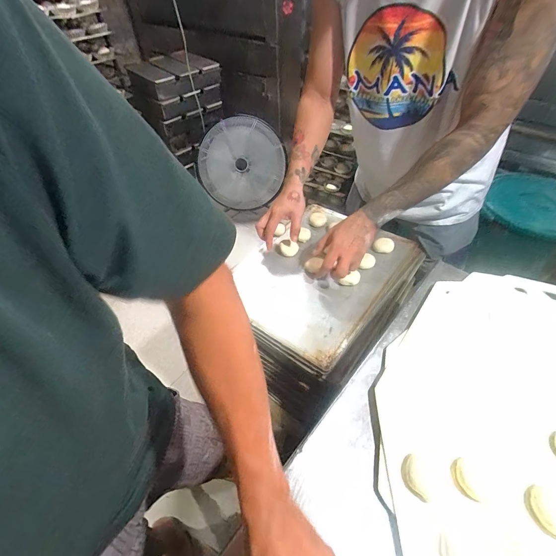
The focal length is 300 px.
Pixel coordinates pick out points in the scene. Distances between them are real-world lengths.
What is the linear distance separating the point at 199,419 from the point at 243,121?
1593 mm

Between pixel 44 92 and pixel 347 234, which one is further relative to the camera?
pixel 347 234

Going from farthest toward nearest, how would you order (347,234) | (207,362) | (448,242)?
(448,242) → (347,234) → (207,362)

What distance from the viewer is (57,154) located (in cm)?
14.3

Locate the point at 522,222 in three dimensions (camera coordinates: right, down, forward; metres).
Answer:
(0.946, -0.214, 1.175)

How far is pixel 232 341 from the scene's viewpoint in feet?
0.987

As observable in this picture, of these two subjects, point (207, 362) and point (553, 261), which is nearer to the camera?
point (207, 362)

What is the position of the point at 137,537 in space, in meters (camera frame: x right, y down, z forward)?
(-0.227, 0.419, 0.491)

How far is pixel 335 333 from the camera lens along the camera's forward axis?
607 millimetres

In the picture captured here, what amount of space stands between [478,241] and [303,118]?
0.950 meters

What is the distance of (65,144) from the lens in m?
0.146

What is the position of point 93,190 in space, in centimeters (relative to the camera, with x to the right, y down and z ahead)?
(-9.7, -4.6, 16.0)

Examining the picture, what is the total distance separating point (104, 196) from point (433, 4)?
65.7cm

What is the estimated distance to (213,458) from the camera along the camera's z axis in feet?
2.253

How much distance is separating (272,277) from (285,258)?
0.064 m

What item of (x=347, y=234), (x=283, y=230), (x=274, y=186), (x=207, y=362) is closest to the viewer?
(x=207, y=362)

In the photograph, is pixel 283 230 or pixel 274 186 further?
pixel 274 186

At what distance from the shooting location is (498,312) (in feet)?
1.806

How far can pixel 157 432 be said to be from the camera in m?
0.451

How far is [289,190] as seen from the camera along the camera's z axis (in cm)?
70.6

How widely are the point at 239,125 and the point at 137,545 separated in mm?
1779

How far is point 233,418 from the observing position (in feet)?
0.987

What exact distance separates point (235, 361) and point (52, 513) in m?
0.173
